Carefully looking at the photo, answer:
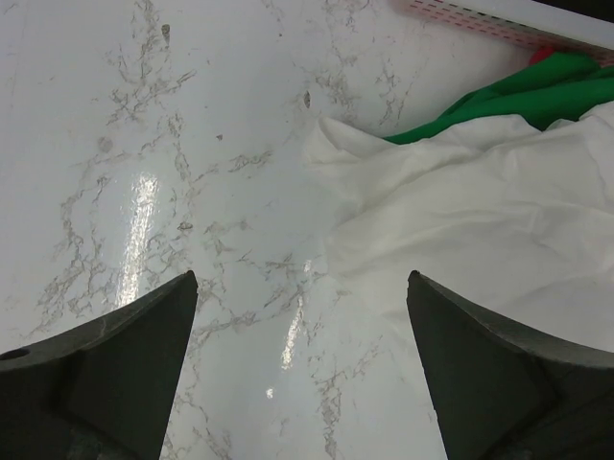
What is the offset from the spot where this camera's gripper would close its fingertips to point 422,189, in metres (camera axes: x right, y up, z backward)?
(0.086, 0.051, -0.121)

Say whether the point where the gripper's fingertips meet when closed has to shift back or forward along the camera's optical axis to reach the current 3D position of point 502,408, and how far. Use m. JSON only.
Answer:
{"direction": "back", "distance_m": 0.070}

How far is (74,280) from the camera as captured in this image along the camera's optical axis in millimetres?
324

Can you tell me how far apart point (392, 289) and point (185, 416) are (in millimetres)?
222

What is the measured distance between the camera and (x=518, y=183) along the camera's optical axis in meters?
0.261

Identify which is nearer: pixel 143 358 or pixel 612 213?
pixel 143 358

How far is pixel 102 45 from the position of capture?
0.307 m

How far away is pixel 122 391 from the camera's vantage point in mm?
90

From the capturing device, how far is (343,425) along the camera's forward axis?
34.7cm

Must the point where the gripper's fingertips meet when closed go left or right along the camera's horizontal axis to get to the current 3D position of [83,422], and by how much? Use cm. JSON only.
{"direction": "left", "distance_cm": 4.3}

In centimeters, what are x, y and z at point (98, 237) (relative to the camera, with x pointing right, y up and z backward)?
(-17.8, -0.5, -32.1)

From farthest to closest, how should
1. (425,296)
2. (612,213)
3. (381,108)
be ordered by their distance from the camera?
(381,108) > (612,213) > (425,296)

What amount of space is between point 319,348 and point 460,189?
0.598ft

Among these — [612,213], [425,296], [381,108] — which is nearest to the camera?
[425,296]

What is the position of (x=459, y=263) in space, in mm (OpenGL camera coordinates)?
(113, -24, -274)

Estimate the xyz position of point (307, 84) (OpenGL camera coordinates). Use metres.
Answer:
(0.002, 0.124, -0.316)

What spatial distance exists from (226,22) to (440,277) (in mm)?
267

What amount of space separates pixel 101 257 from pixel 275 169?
0.556 ft

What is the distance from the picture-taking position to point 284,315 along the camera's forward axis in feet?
1.096

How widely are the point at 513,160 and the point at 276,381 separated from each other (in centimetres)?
26.5

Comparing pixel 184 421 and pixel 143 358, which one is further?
pixel 184 421

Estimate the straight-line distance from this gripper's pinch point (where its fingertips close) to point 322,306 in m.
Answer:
0.192

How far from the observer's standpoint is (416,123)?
32.3cm

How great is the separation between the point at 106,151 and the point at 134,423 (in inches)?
10.89

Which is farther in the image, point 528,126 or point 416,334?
point 528,126

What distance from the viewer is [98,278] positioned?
32.4 centimetres

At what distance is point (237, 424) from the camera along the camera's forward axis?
0.342 meters
